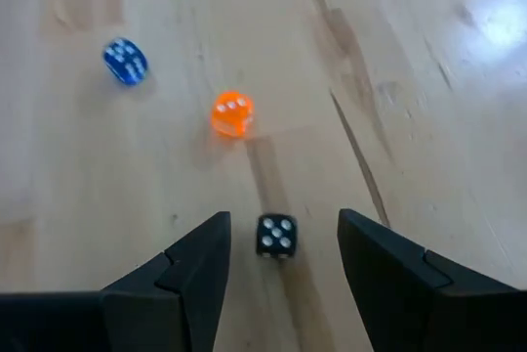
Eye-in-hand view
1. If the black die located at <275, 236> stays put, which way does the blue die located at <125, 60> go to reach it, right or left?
Right
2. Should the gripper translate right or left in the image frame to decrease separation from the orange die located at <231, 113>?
Left
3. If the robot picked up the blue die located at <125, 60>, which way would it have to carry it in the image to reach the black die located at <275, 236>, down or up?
Down
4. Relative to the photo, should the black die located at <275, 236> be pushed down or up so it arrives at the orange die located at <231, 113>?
Up
